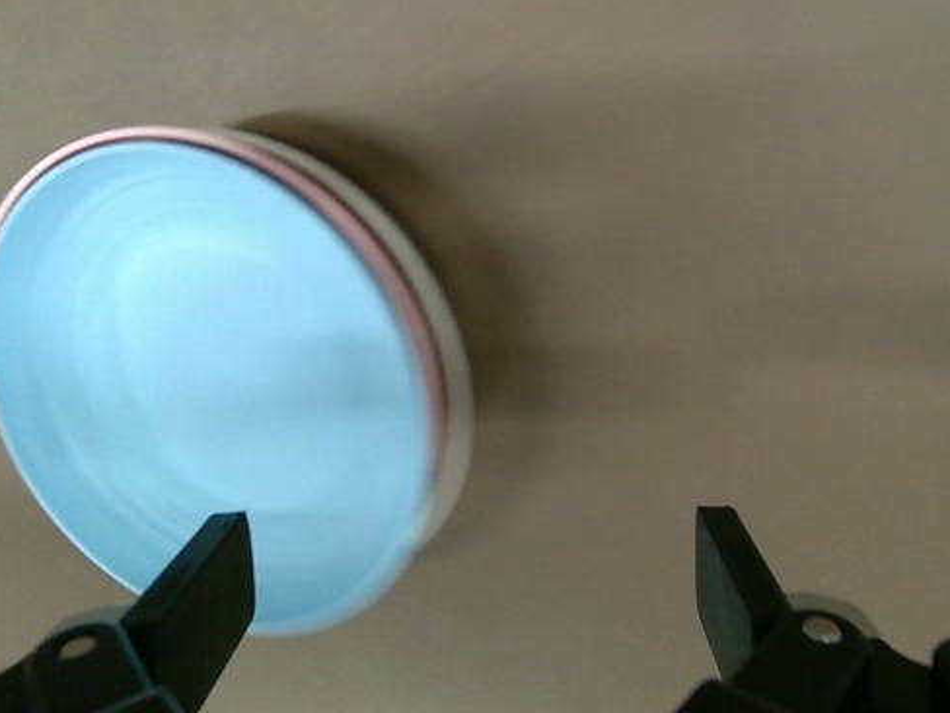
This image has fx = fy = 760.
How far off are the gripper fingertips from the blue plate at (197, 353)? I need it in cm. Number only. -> 18.4
